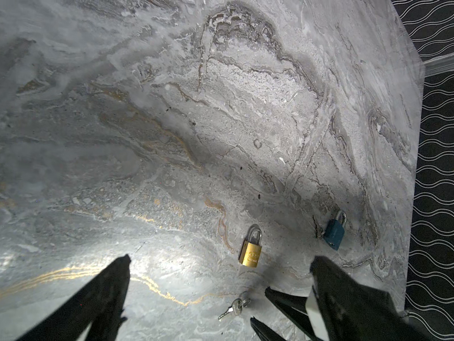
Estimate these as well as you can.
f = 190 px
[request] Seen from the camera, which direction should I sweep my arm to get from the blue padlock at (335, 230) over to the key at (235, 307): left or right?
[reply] left
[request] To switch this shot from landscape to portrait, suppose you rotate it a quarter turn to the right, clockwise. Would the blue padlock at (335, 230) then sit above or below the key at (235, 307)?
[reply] below
